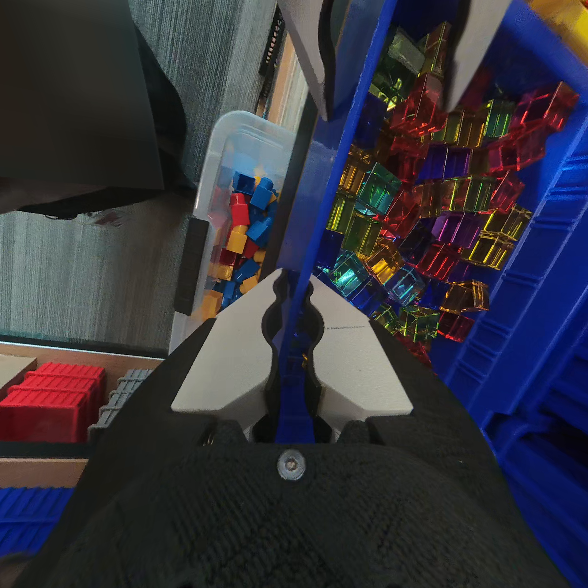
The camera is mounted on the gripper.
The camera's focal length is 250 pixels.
> what is distance of the surface at (392, 88) to the camera
Report lengths in millimetres.
About 153mm.
> what is distance of the surface at (307, 50) to the camera
Report lengths in millimetres.
About 107mm.
> what is distance of the surface at (229, 145) to the camera
Report lengths in millimetres.
About 315mm.
> what is distance of the surface at (536, 396) to the camera
Report lengths in millimetres.
About 217mm.
